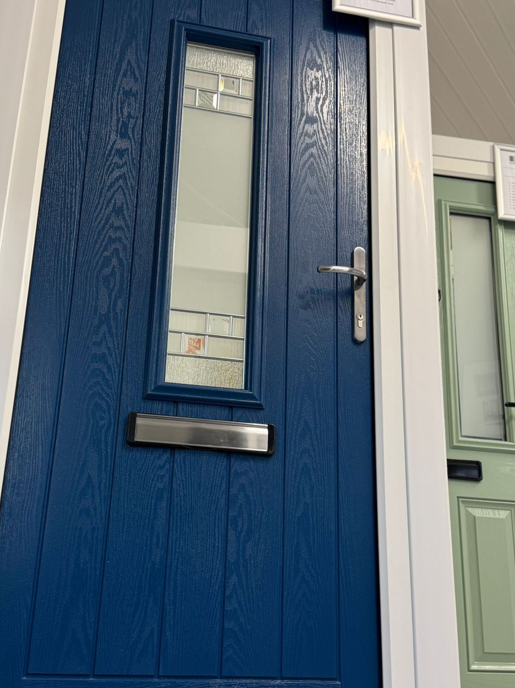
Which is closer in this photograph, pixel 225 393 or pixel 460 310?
pixel 225 393

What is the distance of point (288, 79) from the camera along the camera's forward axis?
6.87 feet

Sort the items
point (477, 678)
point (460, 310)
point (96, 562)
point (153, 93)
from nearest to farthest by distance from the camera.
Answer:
point (96, 562) → point (153, 93) → point (477, 678) → point (460, 310)

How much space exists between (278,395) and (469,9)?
296 cm

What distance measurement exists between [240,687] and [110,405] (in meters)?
0.65

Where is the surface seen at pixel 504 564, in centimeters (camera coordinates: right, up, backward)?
(86, -77, -274)

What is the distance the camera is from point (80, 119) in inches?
75.9

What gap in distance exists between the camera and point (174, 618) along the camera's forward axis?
1.64 meters

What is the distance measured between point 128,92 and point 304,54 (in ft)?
1.59

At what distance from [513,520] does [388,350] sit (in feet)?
4.13

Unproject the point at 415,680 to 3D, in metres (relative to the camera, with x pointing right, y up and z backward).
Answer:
(0.34, -0.72, -1.67)

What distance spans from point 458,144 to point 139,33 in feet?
5.32

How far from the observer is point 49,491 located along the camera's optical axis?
1663 mm

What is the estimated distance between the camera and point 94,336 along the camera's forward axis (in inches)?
70.1

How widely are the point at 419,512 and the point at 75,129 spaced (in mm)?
1203

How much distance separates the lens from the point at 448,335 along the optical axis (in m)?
3.00

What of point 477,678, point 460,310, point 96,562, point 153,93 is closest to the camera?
point 96,562

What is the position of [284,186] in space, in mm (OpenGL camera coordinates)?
(69, 393, -2006)

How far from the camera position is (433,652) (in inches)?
66.5

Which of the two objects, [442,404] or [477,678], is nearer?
[442,404]

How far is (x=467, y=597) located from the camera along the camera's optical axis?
2.68 meters

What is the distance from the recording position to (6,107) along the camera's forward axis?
185cm

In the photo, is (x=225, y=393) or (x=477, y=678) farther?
(x=477, y=678)
